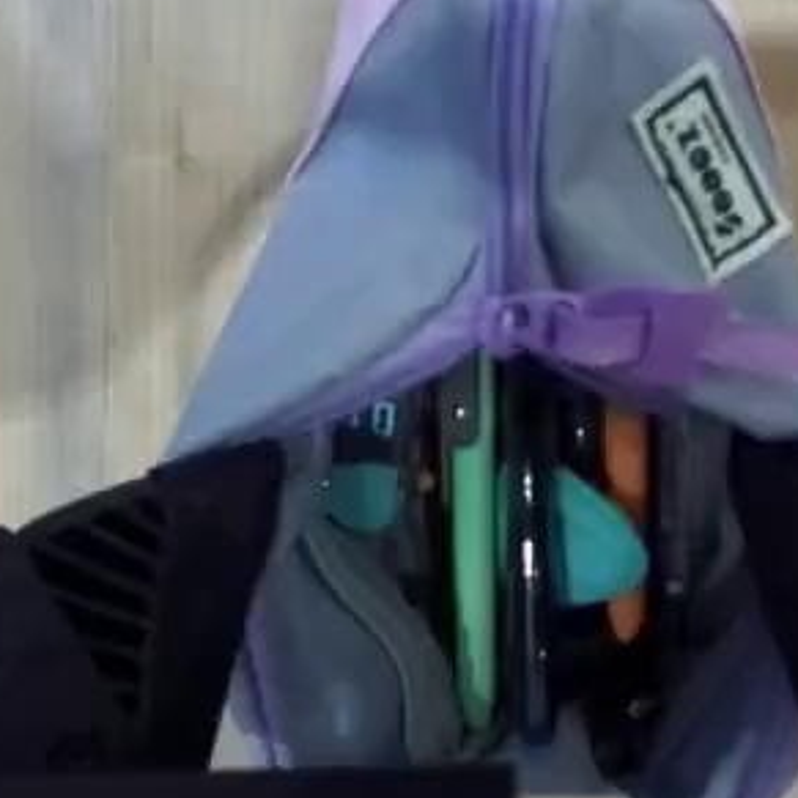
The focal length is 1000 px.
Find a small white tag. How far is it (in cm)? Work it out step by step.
Location: (689, 133)
Edge pixels: (669, 85), (751, 259)
Apparent size = √((751 − 669)² + (259 − 85)²) = 192 px
True size ≈ 4.0 cm
Distance from the camera = focal length × true size / apparent size = 1000 × 4.0 / 192 = 20.8 cm
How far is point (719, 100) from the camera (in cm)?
20.7
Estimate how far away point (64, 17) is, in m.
0.247
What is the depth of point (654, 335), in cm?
18.8
